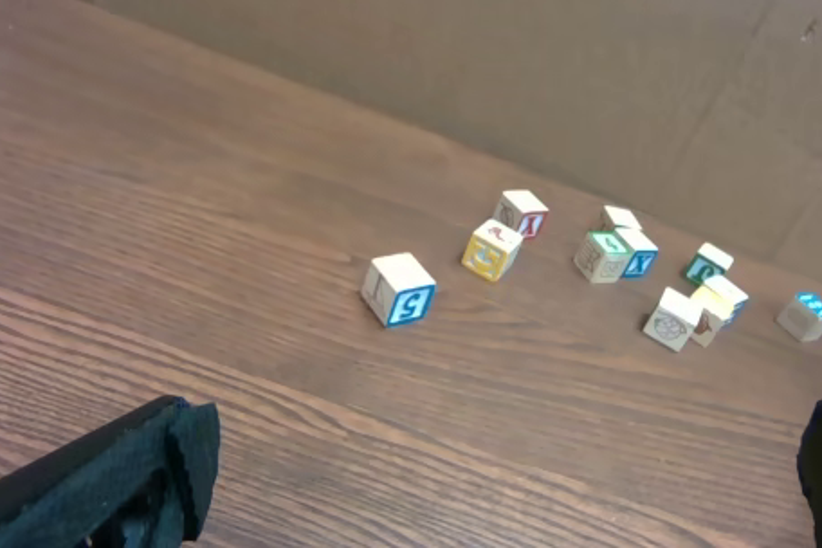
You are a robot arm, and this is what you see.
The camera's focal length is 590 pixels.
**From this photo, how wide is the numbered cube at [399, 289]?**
39 mm

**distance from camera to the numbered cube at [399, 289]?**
338 mm

